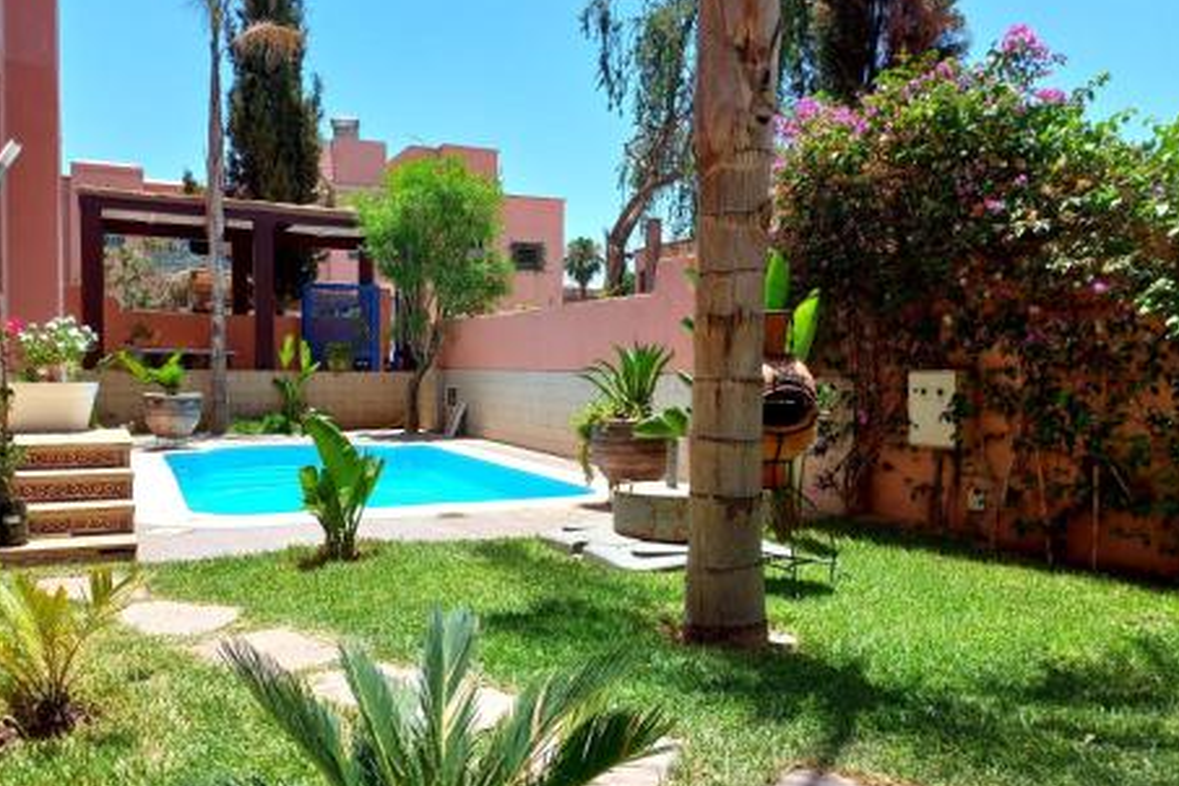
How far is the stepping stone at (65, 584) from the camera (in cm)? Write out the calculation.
Endpoints: (39, 585), (89, 585)
True span ≈ 33.6 cm
Apparent span = 89 - 39 = 50 px
Focal length ≈ 920 px
Distance from the camera = focal length * true span / apparent span = 920 * 33.6 / 50 = 618.2 cm
